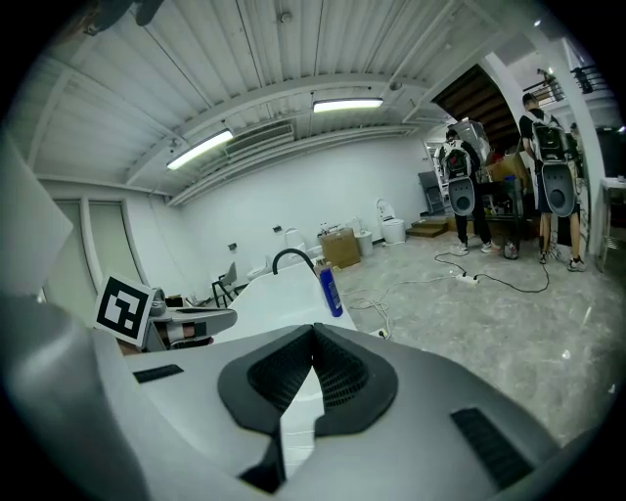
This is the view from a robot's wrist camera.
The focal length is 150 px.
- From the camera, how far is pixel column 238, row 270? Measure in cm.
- Roughly 317.8cm.
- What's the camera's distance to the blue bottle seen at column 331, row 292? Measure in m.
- Roughly 0.491m.
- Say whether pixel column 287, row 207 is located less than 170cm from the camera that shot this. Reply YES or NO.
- NO.
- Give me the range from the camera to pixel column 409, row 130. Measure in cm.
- Roughly 267.0cm.
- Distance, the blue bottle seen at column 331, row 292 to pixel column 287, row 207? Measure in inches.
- Roughly 112.5in.
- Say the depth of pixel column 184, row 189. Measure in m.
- Roughly 2.756m.
